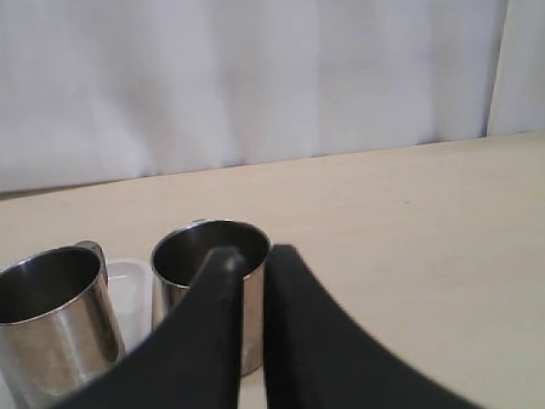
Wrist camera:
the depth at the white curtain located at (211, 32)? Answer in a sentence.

I'd estimate 63.1 cm.

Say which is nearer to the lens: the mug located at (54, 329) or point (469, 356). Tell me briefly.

The mug located at (54, 329), I think.

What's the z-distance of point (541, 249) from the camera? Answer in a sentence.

I'd say 53.1 cm.

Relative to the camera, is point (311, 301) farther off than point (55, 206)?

No

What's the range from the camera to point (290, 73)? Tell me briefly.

Roughly 66.8 cm.

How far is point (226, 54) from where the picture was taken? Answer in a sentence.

That's 64.7 cm.

